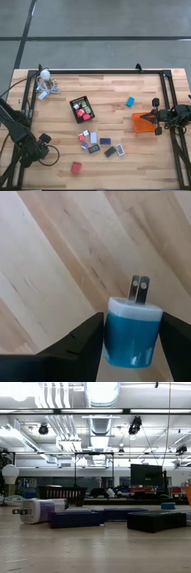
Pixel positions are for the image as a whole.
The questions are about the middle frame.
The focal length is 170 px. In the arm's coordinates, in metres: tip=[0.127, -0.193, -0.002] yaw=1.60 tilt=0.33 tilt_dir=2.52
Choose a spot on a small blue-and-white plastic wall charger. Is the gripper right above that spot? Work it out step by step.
Small blue-and-white plastic wall charger: pixel (131, 331)
Where the gripper would land: (132, 318)
Gap right in the image ≈ -0.006 m
Gap up in the image ≈ -0.001 m
Image right, in the arm's axes = (cos(yaw), sin(yaw)) = (cos(1.60), sin(1.60)) = (-0.029, 1.000)
Image up, in the arm's axes = (-sin(yaw), cos(yaw)) = (-1.000, -0.029)
Move = gap right × image right + gap up × image up = -0.006 × (-0.029, 1.000) + (-0.001) × (-1.000, -0.029) = (0.001, -0.006) m
New position = tip + move = (0.127, -0.193) + (0.001, -0.006) = (0.128, -0.199) m
Length of the move = √(0.001² + (-0.006)²) = 0.006 m
Lined up (within 0.02 m)? 0.006 < 0.02, so yes
